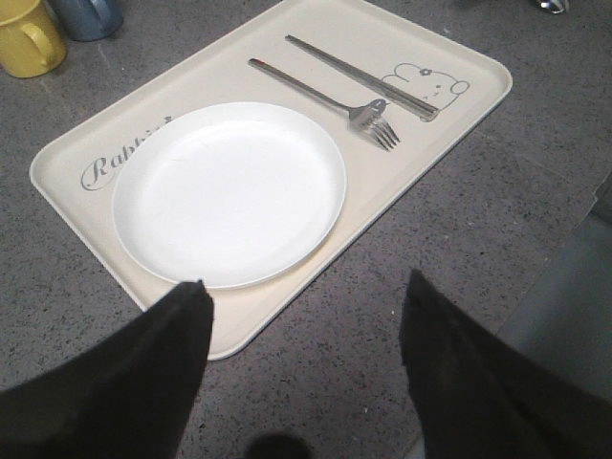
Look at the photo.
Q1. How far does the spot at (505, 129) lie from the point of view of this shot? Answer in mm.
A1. 410 millimetres.

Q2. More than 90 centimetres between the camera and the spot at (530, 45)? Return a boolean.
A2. False

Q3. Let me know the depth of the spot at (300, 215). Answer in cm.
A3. Estimated at 36.6 centimetres.

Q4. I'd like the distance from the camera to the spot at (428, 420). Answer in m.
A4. I'd estimate 0.100 metres.

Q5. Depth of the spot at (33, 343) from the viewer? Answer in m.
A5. About 0.326 metres.

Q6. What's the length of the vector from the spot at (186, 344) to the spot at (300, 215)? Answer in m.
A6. Roughly 0.266 metres in a straight line.

